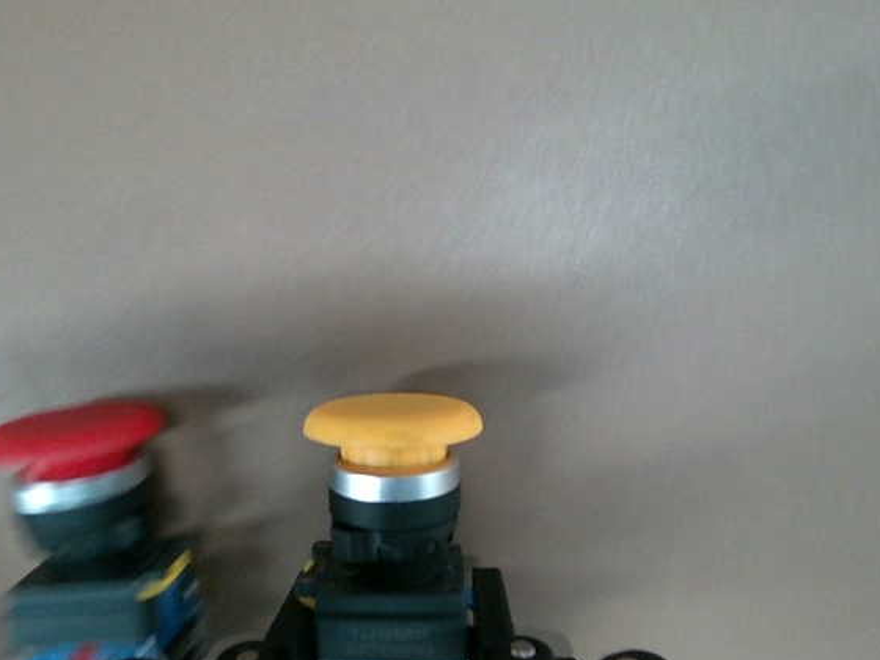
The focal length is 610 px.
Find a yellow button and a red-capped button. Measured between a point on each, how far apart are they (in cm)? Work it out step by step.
Yellow button: at (381, 431), depth ≈ 12.9 cm
Red-capped button: at (80, 440), depth ≈ 14.5 cm
Gap in the image plane ≈ 7.4 cm
Depth gap = 14.5 − 12.9 = 1.6 cm
Distance = √(gap in the image plane² + depth gap²) = √(7.4² + 1.6²) = 7.6 cm
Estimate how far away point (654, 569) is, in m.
0.174
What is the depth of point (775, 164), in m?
0.155
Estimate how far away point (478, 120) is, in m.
0.156
